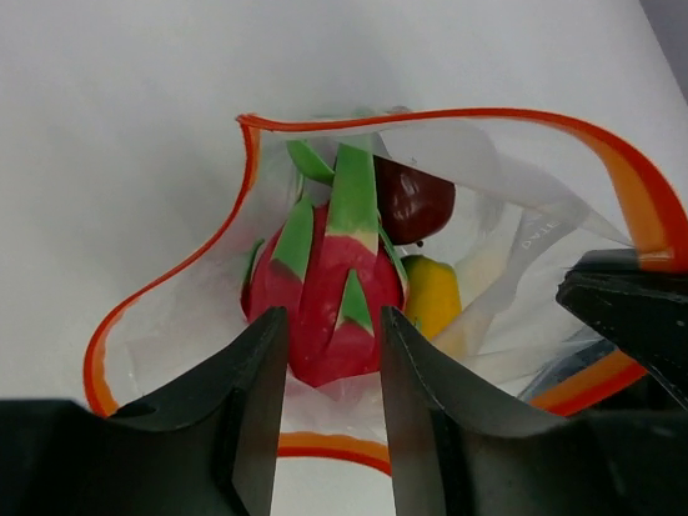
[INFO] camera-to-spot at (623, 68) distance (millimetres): 467
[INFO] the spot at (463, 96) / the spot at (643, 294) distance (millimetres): 317
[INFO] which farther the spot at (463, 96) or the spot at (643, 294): spot at (463, 96)
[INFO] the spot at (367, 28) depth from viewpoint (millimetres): 364
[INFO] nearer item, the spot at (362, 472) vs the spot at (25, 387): spot at (25, 387)
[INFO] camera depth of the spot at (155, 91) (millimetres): 306
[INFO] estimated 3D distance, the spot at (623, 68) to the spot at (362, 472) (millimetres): 436
